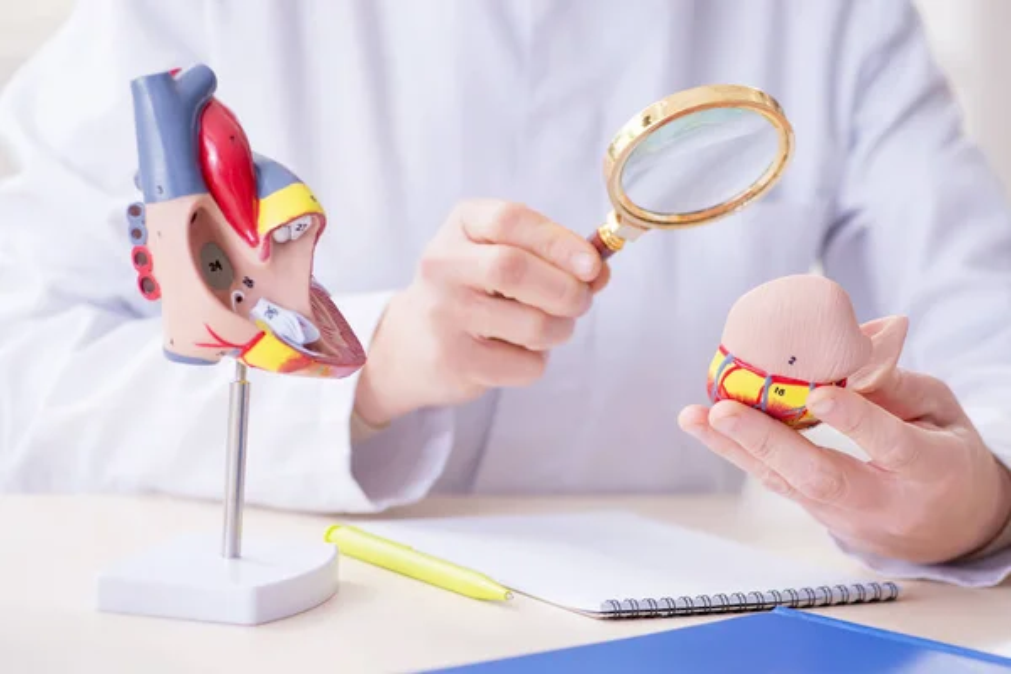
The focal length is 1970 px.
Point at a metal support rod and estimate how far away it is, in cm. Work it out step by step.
Position in the image: (236, 464)
Edge pixels: (231, 558), (241, 363)
Size in the image = sqrt((241 - 231)**2 + (558 - 363)**2) = 195 px
True size ~ 9.2 cm
Depth = focal length * true size / size in the image = 1970 * 9.2 / 195 = 92.9 cm
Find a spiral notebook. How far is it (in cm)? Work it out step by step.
Position in the image: (629, 567)
Edge pixels: (361, 526), (897, 597)
Size in the image = sqrt((897 - 361)**2 + (597 - 526)**2) = 541 px
True size ~ 27.2 cm
Depth = focal length * true size / size in the image = 1970 * 27.2 / 541 = 99.0 cm
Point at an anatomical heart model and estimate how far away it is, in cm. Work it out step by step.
Position in the image: (214, 314)
Edge pixels: (204, 66), (240, 622)
Size in the image = sqrt((240 - 204)**2 + (622 - 66)**2) = 557 px
True size ~ 25.1 cm
Depth = focal length * true size / size in the image = 1970 * 25.1 / 557 = 88.8 cm
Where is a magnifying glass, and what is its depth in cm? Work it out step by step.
Position in the image: (691, 160)
Edge pixels: (588, 238), (780, 110)
Size in the image = sqrt((780 - 588)**2 + (238 - 110)**2) = 231 px
True size ~ 11.4 cm
Depth = focal length * true size / size in the image = 1970 * 11.4 / 231 = 97.2 cm
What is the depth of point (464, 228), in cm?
108.4
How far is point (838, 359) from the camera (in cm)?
90.1
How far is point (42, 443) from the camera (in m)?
1.210
